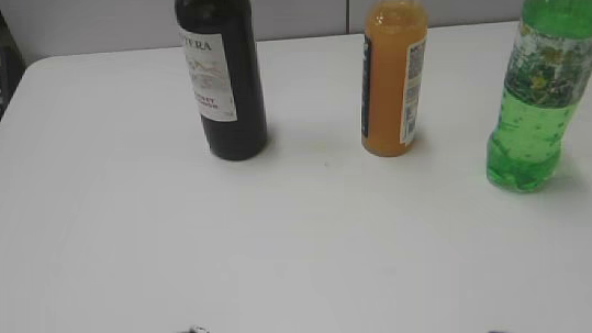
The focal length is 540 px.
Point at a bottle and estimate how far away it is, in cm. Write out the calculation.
Position in the image: (569, 14)
Edge pixels: (507, 71), (583, 91)
Size in the image = √((583 - 507)² + (91 - 71)²) = 79 px
Actual size ≈ 5.4 cm
Distance from the camera = focal length × actual size / size in the image = 540 × 5.4 / 79 = 36.9 cm
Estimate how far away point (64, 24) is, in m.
0.619
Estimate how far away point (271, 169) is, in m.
0.505
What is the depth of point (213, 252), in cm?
43.7
